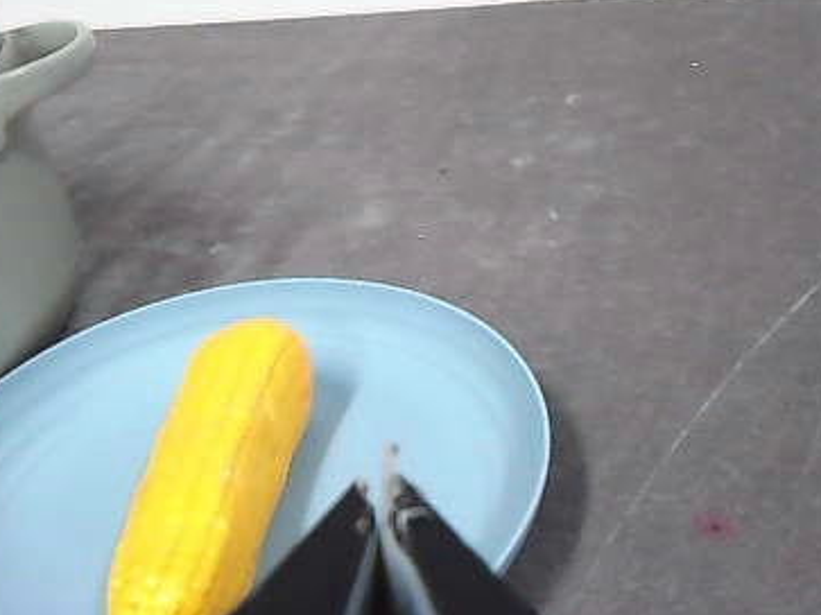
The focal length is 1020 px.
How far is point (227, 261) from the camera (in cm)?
48.0
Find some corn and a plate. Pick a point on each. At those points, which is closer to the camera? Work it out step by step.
Corn: pixel (211, 489), depth: about 28.2 cm
Plate: pixel (5, 541), depth: about 32.2 cm
Depths: 28.2 < 32.2
Closer to the camera: corn
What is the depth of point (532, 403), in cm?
32.2
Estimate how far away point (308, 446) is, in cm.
34.5
